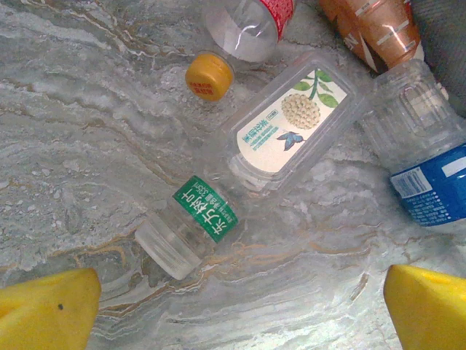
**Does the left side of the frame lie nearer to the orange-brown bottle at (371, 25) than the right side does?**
no

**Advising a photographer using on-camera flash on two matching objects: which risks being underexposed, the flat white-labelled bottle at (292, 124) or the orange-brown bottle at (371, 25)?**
the orange-brown bottle

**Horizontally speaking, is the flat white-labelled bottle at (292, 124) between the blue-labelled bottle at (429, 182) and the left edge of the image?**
yes

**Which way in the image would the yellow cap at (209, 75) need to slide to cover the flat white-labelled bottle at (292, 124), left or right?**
right

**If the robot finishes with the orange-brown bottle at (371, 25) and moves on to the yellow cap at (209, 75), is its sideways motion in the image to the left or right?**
left

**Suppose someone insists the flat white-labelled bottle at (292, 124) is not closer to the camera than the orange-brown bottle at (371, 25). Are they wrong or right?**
wrong

